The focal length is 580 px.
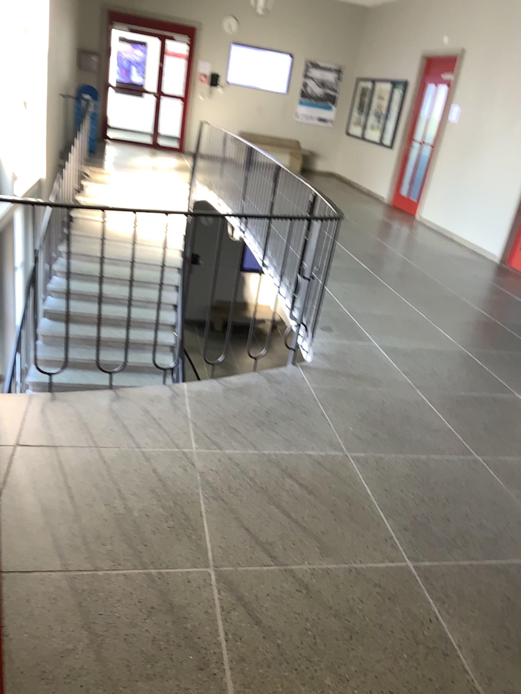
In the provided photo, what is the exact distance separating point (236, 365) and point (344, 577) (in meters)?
1.53

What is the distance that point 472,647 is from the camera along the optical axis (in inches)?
71.3

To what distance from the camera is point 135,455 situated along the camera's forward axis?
2.43 m

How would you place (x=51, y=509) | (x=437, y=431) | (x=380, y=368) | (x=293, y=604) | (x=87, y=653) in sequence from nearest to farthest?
1. (x=87, y=653)
2. (x=293, y=604)
3. (x=51, y=509)
4. (x=437, y=431)
5. (x=380, y=368)

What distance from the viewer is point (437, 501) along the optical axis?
2.49 meters

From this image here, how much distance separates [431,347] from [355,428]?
1.50 m

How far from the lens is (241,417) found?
2859mm

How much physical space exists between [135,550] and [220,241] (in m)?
1.55

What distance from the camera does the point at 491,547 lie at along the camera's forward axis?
89.8 inches

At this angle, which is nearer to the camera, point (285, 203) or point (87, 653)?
point (87, 653)

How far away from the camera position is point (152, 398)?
287 cm

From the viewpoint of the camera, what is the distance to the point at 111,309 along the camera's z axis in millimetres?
2777

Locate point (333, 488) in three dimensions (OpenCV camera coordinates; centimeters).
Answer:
(31, 61, 246)

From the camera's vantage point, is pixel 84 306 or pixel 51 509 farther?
pixel 84 306

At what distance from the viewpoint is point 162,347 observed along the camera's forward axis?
296cm

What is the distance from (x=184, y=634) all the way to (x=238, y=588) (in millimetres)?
248

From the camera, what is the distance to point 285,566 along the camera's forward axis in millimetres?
2002

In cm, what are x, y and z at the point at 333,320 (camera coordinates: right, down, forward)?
(55, -19, 440)

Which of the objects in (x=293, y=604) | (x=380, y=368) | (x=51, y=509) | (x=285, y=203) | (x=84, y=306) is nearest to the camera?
(x=293, y=604)

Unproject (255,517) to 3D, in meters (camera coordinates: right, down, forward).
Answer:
(-0.03, 0.66, 2.21)

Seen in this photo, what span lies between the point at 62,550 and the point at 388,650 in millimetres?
1075

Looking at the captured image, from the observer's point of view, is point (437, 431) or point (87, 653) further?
point (437, 431)

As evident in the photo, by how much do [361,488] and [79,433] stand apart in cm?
123
